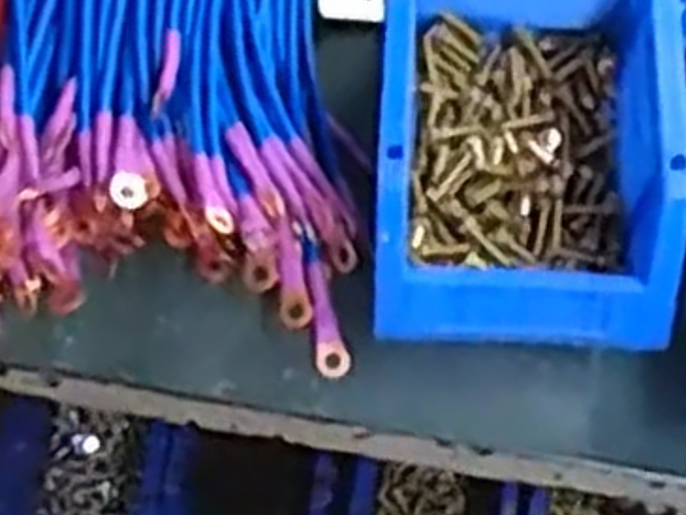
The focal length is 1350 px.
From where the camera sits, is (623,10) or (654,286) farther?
(623,10)

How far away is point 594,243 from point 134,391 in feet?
0.590

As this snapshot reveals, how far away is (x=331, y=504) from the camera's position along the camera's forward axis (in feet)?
2.716

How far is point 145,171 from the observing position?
0.489 metres

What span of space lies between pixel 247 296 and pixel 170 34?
10.3 cm

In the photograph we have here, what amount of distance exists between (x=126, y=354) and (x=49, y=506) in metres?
0.408

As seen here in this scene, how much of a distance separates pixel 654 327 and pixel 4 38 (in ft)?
0.867

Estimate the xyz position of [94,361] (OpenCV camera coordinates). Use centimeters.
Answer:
(-9.0, 3.8, 50.0)

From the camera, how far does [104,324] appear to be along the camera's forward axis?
50.6 centimetres

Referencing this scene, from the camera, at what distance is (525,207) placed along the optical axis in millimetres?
514

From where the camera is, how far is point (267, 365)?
0.501 m

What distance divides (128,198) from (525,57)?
0.174m

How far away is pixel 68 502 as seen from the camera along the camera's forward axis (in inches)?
34.44

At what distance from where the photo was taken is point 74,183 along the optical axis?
49.7cm

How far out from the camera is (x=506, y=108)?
0.534m

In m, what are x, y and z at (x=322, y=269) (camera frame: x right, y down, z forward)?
(-0.008, 0.004, 0.504)

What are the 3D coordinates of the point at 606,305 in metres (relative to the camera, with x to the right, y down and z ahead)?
(0.094, 0.017, 0.476)

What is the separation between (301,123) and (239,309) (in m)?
0.075

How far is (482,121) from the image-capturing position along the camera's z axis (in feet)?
1.739
